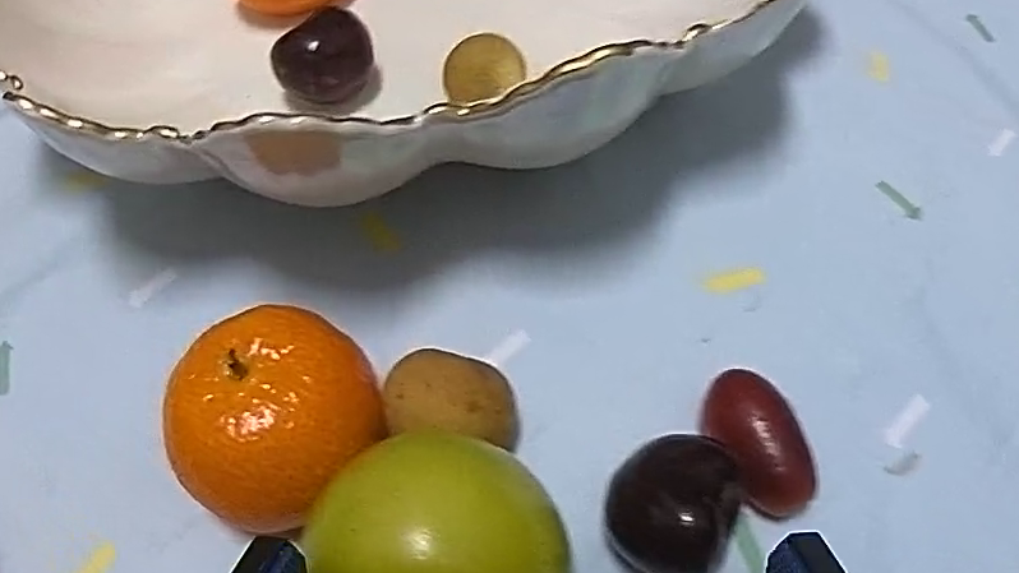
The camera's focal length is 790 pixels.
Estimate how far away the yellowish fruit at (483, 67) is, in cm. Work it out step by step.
True size ≈ 2.3 cm
Endpoints: (440, 79), (524, 56)
Size in pixels = √((524 − 440)² + (79 − 56)²) = 87 px
Distance from the camera = focal length × true size / size in pixels = 790 × 2.3 / 87 = 20.9 cm
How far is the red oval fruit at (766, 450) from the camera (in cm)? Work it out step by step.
True size ≈ 3.4 cm
Endpoints: (717, 375), (805, 510)
Size in pixels = √((805 − 717)² + (510 − 375)²) = 161 px
Distance from the camera = focal length × true size / size in pixels = 790 × 3.4 / 161 = 16.7 cm
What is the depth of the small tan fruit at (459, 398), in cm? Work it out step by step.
True size ≈ 2.8 cm
Endpoints: (382, 388), (518, 406)
Size in pixels = √((518 − 382)² + (406 − 388)²) = 137 px
Distance from the camera = focal length × true size / size in pixels = 790 × 2.8 / 137 = 16.1 cm
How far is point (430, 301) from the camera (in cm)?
19.1
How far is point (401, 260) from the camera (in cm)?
19.7
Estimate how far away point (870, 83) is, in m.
0.23
